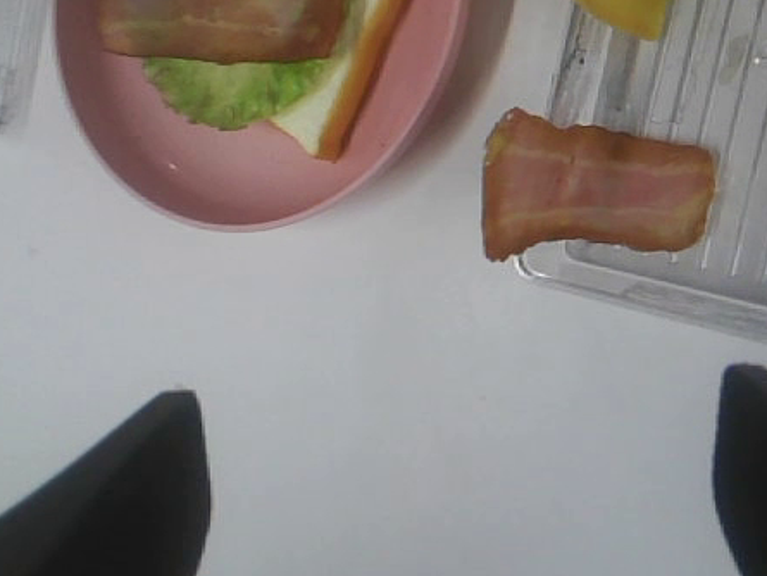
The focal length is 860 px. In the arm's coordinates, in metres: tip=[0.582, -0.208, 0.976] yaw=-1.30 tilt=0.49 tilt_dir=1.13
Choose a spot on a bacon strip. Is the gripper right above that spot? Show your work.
Bacon strip: at (579, 181)
Going straight down, the gripper lands at: (651, 268)
Offset right in the image ≈ -0.023 m
Offset up in the image ≈ 0.033 m
Image right, in the arm's axes = (cos(yaw), sin(yaw)) = (cos(-1.30), sin(-1.30)) = (0.267, -0.964)
Image up, in the arm's axes = (-sin(yaw), cos(yaw)) = (0.964, 0.267)
Move = offset right × image right + offset up × image up = -0.023 × (0.267, -0.964) + 0.033 × (0.964, 0.267) = (0.026, 0.031) m
New position = tip + move = (0.582, -0.208) + (0.026, 0.031) = (0.608, -0.177) m
Distance to move = √(0.026² + 0.031²) = 0.040 m
Lined up (within 0.02 m)? 0.040 ≥ 0.02, so no
